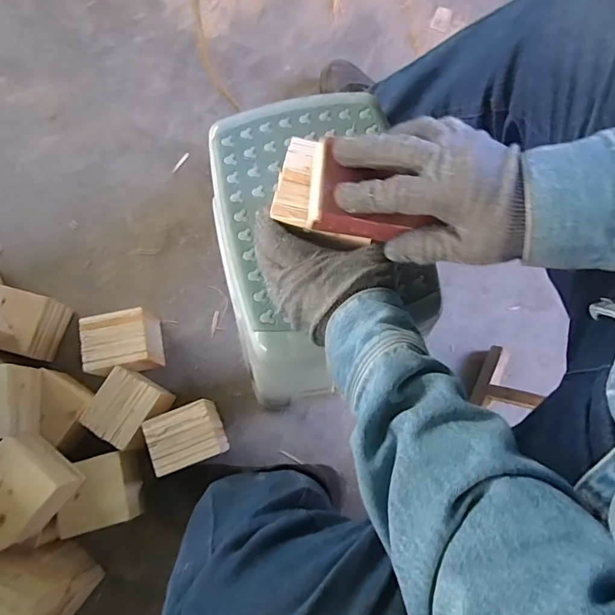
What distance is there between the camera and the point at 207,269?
0.80 meters

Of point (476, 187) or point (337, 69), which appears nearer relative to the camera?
point (476, 187)

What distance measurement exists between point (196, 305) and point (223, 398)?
16.8 cm

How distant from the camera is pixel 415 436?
0.29 m

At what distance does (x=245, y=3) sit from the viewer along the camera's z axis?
959mm

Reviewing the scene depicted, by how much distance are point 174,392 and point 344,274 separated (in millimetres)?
470

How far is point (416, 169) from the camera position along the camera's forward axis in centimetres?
34.2

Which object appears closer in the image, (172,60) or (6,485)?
(6,485)

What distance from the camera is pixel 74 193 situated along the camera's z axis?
0.85m

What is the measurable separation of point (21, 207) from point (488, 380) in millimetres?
868

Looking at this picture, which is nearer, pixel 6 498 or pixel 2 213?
pixel 6 498

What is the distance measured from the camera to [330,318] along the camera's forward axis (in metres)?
0.39

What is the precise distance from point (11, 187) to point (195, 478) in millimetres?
628

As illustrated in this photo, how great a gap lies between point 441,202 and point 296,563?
26.2 centimetres

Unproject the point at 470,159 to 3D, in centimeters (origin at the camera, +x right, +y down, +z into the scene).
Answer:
(11.6, -10.5, 32.5)

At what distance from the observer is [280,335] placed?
47.7cm

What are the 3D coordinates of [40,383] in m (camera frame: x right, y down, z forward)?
(-0.390, 0.110, 0.668)

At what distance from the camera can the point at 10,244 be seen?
32.12 inches

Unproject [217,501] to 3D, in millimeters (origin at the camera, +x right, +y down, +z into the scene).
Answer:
(-108, 234, 553)

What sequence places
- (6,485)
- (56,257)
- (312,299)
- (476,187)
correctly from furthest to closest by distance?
(56,257)
(6,485)
(312,299)
(476,187)

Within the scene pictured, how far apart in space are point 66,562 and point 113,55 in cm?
90.4

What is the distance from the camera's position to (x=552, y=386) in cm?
73.6

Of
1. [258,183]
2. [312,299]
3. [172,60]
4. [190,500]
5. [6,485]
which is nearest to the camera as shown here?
[312,299]
